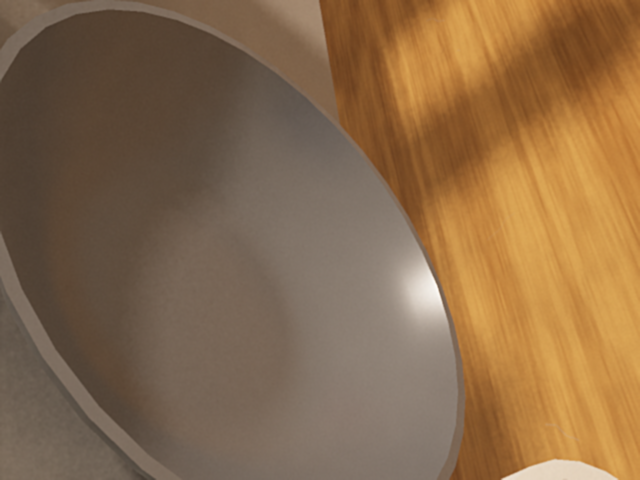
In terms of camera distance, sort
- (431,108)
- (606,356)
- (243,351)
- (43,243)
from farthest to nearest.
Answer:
1. (431,108)
2. (606,356)
3. (243,351)
4. (43,243)

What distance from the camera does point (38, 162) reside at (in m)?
0.18

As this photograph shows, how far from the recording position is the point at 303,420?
0.21 m

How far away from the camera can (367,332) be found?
0.781 ft

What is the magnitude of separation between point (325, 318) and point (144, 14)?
0.10m

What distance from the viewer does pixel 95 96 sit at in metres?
0.20

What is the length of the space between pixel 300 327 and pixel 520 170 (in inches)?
13.27

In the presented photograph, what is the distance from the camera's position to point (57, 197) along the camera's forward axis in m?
0.19

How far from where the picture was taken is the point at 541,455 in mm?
446

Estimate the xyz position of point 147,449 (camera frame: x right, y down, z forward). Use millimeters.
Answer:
(-34, 41, 164)

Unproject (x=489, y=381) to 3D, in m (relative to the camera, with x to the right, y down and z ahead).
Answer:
(0.100, 0.084, 0.490)

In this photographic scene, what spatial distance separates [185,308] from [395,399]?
62 mm

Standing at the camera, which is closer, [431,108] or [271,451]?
[271,451]

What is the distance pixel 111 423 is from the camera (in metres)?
0.14

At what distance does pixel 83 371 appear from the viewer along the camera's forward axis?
16.9 cm

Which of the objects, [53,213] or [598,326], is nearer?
[53,213]

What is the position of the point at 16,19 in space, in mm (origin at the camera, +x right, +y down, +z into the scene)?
(-82, -59, 223)

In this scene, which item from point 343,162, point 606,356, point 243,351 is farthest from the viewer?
point 606,356

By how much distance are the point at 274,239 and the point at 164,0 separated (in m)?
0.10

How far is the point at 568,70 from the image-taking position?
1.759 feet

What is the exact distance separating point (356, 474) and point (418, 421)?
1.03 inches

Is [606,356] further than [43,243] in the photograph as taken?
Yes

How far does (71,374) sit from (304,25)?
0.803 ft
